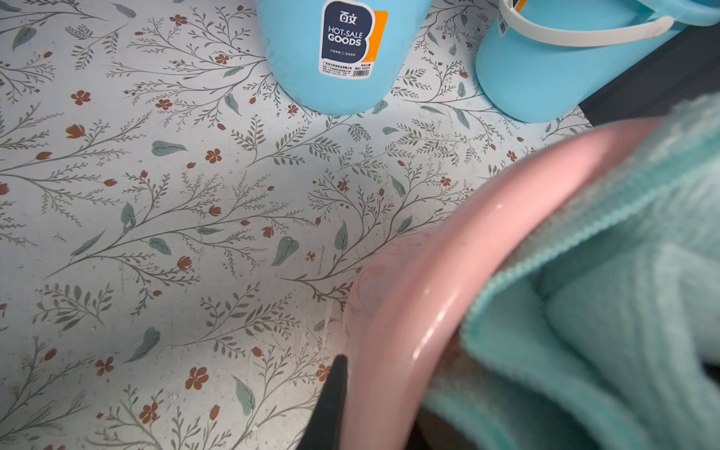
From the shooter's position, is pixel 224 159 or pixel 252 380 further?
pixel 224 159

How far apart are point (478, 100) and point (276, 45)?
0.308 meters

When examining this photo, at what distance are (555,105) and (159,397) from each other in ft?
1.793

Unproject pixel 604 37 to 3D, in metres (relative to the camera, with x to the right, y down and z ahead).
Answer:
(0.243, -0.174, 0.250)

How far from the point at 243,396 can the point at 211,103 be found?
0.286m

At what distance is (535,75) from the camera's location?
326 mm

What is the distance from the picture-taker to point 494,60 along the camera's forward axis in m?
0.360

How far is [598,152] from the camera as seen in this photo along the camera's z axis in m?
0.063

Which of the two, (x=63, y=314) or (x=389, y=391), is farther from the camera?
(x=63, y=314)

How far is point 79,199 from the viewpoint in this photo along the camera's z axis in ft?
0.754

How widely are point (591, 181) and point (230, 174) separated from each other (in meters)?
0.287

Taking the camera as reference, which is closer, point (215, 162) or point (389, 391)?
point (389, 391)

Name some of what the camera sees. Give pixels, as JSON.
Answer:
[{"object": "light teal cloth", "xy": [623, 312]}]

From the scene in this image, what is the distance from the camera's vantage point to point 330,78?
255 mm

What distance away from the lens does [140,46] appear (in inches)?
11.59

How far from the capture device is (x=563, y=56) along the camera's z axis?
29.0 centimetres

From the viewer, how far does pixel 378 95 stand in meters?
0.303

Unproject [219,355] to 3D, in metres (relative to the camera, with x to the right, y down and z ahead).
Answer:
(-0.120, 0.104, 0.215)
